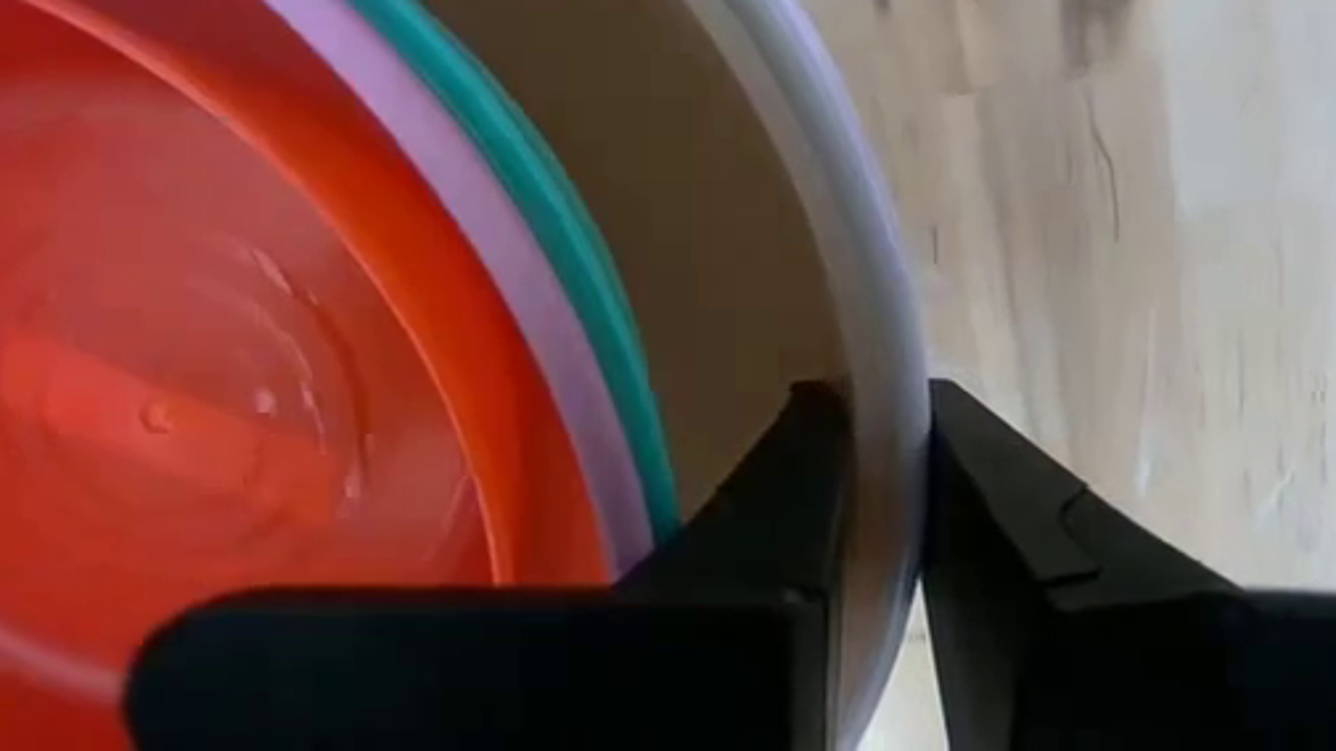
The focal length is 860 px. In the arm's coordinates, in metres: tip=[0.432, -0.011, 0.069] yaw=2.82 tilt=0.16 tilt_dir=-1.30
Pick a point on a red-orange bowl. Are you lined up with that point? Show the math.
Red-orange bowl: at (170, 353)
Going straight down, the gripper lands at: (864, 434)
Offset right in the image: about -0.095 m
Offset up in the image: about 0.009 m
Image right, in the arm's axes = (cos(yaw), sin(yaw)) = (cos(2.82), sin(2.82)) = (-0.949, 0.316)
Image up, in the arm's axes = (-sin(yaw), cos(yaw)) = (-0.316, -0.949)
Move = offset right * image right + offset up * image up = -0.095 * (-0.949, 0.316) + 0.009 * (-0.316, -0.949) = (0.087, -0.039) m
Target = tip + move = (0.432, -0.011) + (0.087, -0.039) = (0.519, -0.050) m
Distance to move = sqrt(0.087^2 + (-0.039)^2) = 0.095 m
Lined up (within 0.02 m)? 0.095 >= 0.02, so no
